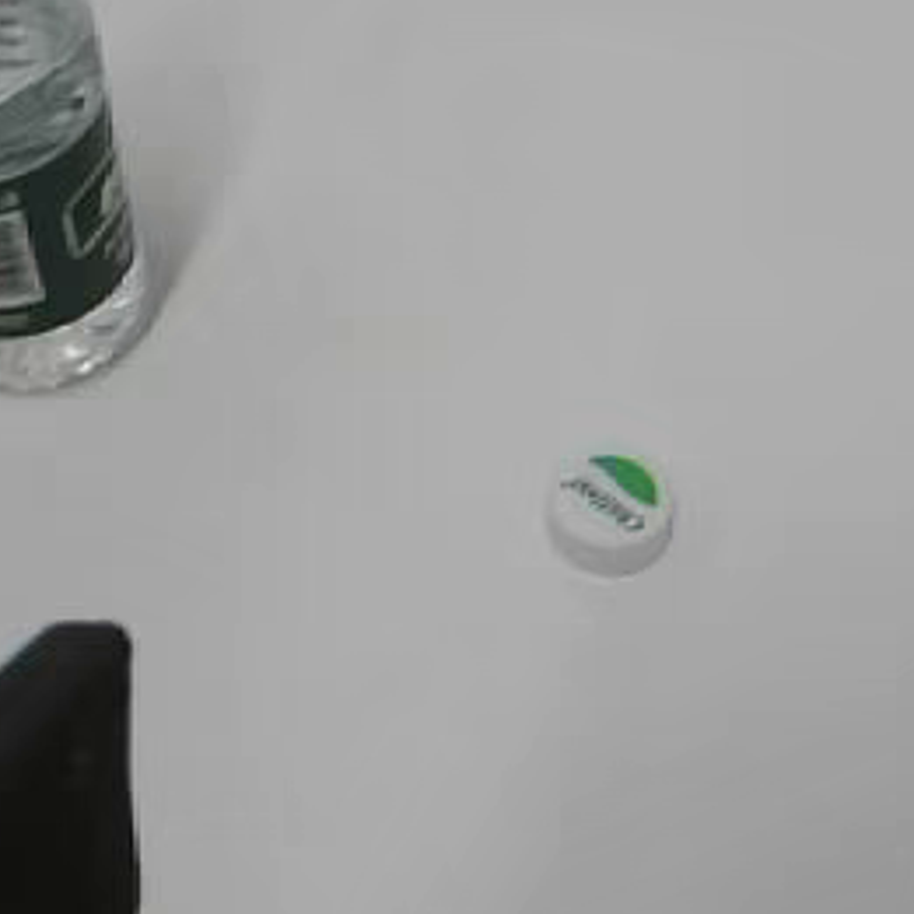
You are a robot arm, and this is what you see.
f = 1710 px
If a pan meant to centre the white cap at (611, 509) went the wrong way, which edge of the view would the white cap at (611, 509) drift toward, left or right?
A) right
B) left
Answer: A
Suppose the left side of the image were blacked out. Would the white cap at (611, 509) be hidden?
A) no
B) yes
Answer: A
